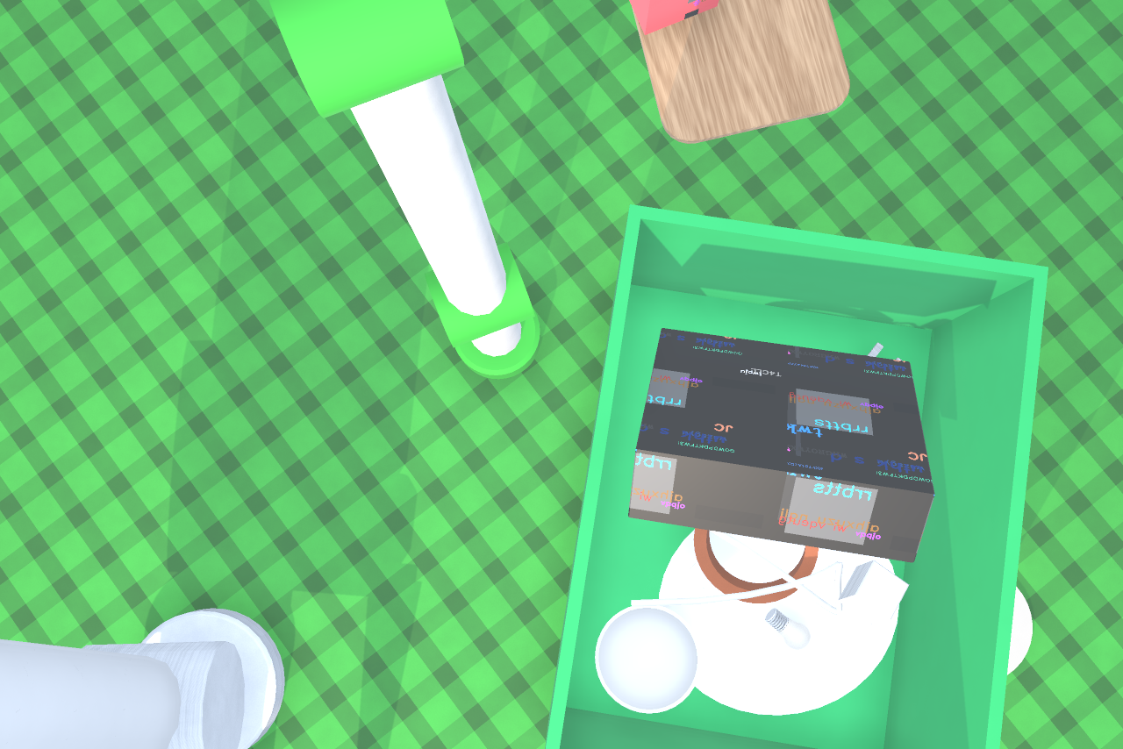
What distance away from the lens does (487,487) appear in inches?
37.58

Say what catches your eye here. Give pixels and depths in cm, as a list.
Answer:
- bulb (789, 630): 86.5 cm
- block (873, 592): 76.5 cm

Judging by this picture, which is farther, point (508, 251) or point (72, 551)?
point (72, 551)

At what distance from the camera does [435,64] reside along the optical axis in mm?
439

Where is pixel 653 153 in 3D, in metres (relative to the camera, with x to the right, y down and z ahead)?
(0.086, -0.207, 0.993)

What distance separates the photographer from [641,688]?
870mm

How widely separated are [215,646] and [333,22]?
0.544 meters

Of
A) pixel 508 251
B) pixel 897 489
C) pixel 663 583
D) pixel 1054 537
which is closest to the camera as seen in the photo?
pixel 897 489

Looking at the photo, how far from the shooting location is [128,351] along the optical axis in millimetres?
975

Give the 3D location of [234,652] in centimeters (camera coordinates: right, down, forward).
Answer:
(-25.7, 21.8, 83.3)

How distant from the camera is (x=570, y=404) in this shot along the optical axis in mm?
963

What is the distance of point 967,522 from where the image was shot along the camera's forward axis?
2.640 feet

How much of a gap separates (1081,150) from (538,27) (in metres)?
0.522

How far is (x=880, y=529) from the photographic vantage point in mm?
700

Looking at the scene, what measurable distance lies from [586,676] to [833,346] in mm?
370

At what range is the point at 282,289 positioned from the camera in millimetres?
981

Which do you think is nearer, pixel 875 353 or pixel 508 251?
pixel 508 251

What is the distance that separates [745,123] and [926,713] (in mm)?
501
